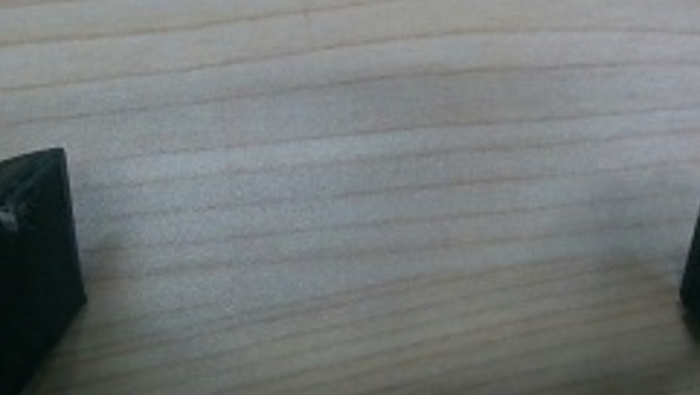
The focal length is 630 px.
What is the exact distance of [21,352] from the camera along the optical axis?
0.235ft

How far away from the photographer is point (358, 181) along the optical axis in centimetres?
10.5

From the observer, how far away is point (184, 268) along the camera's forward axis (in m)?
0.099

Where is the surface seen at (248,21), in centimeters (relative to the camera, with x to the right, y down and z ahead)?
(-1.9, -3.3, 11.6)

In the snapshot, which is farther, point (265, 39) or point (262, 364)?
point (265, 39)

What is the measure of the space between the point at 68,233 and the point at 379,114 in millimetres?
54

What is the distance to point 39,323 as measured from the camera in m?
0.075

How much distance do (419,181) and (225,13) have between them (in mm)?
49

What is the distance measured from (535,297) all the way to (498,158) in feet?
0.078

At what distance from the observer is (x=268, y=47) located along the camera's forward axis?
11.4cm

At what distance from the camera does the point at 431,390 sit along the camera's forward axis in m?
0.094

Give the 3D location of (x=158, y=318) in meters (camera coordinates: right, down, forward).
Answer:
(-0.029, 0.018, 0.096)

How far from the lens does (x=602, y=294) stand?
100 mm

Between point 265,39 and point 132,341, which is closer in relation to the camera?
point 132,341

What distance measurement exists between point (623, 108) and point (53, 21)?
105 millimetres

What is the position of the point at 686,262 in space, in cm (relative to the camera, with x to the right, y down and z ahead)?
(5.1, 1.0, 9.9)

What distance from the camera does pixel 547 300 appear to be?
3.91 inches

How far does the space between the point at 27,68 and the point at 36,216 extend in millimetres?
50

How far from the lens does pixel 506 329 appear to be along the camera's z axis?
0.097 meters

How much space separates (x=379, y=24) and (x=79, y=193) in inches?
2.40
